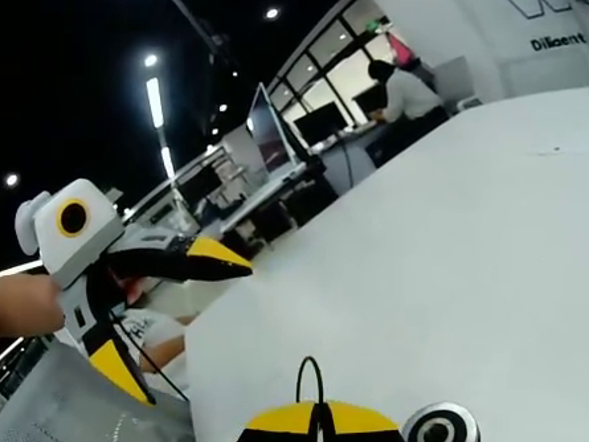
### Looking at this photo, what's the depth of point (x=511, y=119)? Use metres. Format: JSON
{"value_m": 0.503}

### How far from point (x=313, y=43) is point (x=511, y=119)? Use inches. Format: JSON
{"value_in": 150.9}

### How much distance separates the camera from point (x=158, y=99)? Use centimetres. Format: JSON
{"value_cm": 273.0}

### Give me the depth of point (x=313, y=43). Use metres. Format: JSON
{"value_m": 3.508}

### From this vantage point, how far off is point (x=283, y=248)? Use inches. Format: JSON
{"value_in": 23.3}

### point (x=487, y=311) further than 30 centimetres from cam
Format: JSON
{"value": false}

